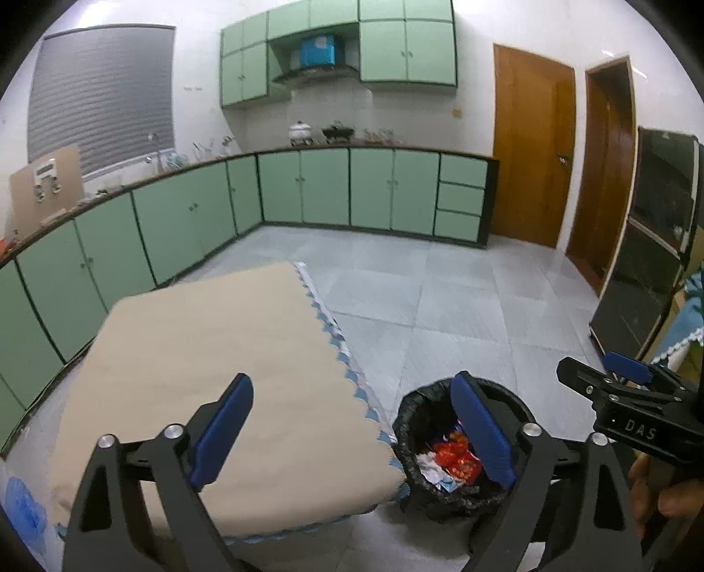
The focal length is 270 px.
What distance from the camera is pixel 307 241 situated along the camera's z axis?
2159 mm

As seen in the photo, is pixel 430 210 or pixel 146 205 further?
pixel 430 210

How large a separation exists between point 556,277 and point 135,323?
2425mm

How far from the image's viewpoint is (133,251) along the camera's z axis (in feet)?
4.13

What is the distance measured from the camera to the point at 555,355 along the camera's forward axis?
1009mm

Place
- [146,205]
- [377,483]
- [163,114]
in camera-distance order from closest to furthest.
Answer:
[377,483]
[146,205]
[163,114]

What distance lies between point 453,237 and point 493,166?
2.232 feet

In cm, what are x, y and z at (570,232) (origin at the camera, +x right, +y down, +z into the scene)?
(215.9, -65.9, 194.8)

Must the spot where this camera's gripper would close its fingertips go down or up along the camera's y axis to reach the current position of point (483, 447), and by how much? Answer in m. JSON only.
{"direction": "down", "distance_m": 0.018}

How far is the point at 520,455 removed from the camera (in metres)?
0.06

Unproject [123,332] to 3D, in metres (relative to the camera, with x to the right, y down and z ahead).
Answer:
(-0.510, 0.074, 0.437)

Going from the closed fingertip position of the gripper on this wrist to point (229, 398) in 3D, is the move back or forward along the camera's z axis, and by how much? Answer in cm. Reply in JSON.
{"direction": "back", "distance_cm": 4.1}

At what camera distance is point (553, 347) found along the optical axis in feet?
3.45

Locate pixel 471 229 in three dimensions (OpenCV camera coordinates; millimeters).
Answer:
(963, -561, 1968)

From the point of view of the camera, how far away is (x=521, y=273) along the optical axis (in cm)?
168.6

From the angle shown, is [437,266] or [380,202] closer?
[437,266]

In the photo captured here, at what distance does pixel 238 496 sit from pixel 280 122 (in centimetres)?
313.5

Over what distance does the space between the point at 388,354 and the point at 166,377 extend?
877 millimetres

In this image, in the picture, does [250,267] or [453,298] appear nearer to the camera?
[453,298]

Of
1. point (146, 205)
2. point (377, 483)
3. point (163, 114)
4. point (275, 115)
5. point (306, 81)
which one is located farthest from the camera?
point (275, 115)

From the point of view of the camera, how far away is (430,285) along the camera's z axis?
1.56m

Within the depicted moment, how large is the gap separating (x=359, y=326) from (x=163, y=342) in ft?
3.02

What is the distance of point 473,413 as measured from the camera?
0.09 metres

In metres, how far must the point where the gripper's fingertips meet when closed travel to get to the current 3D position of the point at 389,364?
0.96

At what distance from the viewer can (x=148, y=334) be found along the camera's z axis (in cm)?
43.9

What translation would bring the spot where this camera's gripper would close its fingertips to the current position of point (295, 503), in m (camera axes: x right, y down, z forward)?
(-0.062, 0.186, 0.094)

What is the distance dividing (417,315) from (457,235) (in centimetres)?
108.0
